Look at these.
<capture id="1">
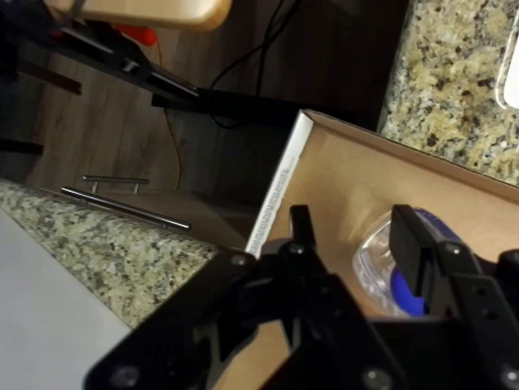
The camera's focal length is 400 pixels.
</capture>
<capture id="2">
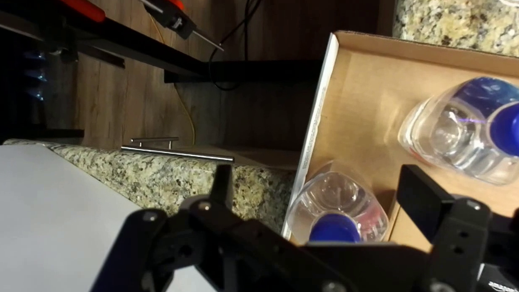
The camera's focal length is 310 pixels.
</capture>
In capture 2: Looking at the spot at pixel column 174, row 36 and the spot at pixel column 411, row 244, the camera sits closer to the spot at pixel column 411, row 244.
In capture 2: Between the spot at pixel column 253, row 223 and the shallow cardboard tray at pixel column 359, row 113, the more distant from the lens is the shallow cardboard tray at pixel column 359, row 113.
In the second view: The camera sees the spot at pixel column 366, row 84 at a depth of 34.1 centimeters.
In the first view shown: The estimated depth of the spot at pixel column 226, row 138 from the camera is 134.6 centimeters.
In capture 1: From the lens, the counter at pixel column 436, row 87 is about 34.9 centimeters away.
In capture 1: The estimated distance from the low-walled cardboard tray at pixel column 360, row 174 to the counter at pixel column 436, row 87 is 10.3 centimeters.
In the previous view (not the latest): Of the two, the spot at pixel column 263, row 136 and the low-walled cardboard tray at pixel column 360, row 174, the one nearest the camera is the low-walled cardboard tray at pixel column 360, row 174.
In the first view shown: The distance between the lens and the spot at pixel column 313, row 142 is 37.9 centimeters.
